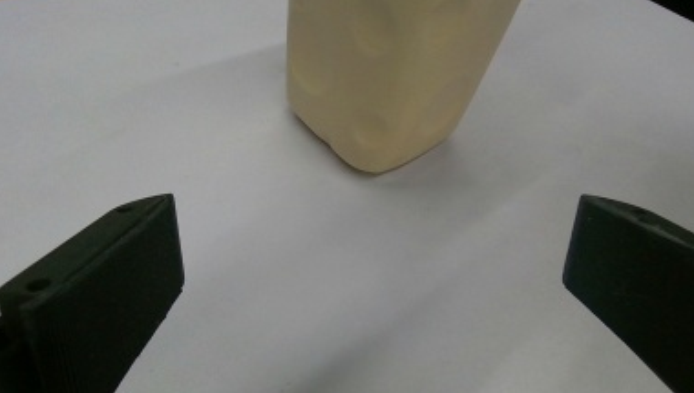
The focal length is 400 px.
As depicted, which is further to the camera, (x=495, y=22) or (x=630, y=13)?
(x=630, y=13)

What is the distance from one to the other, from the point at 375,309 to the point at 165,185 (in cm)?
11.4

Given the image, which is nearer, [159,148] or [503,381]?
[503,381]

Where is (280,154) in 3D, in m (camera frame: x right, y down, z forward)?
(-0.035, -0.022, 0.211)

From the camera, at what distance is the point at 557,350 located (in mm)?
167

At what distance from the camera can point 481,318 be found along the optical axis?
0.17 m

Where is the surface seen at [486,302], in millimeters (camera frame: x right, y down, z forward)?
(63, 47, 176)

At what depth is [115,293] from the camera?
68 millimetres

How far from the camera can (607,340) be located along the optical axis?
173 mm

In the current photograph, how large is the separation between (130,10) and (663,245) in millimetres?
315

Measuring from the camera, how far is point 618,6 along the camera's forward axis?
0.41 metres

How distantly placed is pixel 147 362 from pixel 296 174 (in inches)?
4.20

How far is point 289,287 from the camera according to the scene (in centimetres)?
16.6

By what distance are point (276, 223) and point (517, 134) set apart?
0.17 meters

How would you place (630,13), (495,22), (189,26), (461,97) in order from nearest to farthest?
1. (495,22)
2. (461,97)
3. (189,26)
4. (630,13)

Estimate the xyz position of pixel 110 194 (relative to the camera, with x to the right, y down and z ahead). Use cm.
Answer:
(-10.9, -0.1, 18.0)

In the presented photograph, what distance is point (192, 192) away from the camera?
0.617 ft

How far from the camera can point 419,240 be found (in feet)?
0.63

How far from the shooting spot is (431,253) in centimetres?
18.7

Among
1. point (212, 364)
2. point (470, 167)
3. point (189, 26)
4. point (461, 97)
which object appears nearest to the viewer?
point (212, 364)

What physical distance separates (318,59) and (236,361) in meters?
0.13
